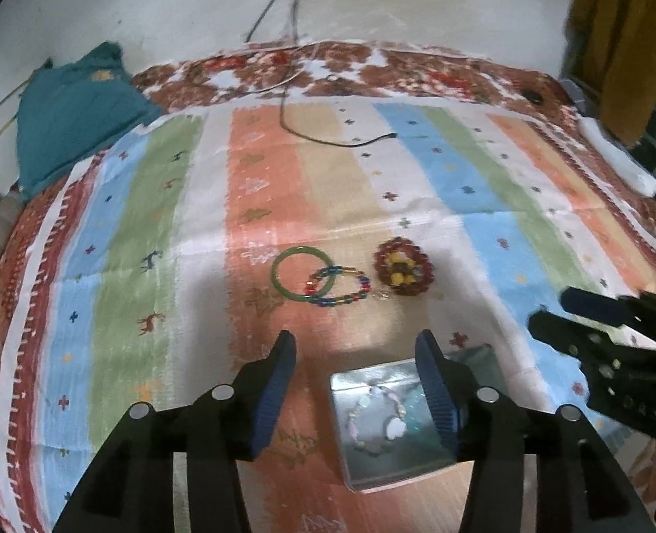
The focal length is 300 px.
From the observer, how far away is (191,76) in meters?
0.66

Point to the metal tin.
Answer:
[437, 465]

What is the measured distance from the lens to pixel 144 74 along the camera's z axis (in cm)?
65.3

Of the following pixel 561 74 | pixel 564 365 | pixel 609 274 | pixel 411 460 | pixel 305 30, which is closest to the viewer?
pixel 411 460

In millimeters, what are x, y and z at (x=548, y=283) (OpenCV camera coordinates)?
(312, 25, 335)

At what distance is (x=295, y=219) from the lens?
37.9 cm

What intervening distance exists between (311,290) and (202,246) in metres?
0.15

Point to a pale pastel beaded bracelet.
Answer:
[374,421]

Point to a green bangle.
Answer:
[284,285]

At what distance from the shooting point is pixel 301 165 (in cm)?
45.0

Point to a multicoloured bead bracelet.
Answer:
(344, 296)

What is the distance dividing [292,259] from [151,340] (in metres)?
0.19

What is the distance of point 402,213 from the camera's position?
0.39 m

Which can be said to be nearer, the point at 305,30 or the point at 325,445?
the point at 325,445

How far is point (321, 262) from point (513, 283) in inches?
9.91

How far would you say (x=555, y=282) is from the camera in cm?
33.7

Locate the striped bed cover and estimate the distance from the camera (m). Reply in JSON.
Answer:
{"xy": [508, 247], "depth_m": 0.369}

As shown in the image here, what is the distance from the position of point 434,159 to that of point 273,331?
0.41m

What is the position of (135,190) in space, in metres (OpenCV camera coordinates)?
(-0.327, -0.126, 0.409)

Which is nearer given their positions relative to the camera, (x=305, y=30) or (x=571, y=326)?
(x=571, y=326)

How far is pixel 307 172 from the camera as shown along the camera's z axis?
17.32 inches

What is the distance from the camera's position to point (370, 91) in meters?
0.66
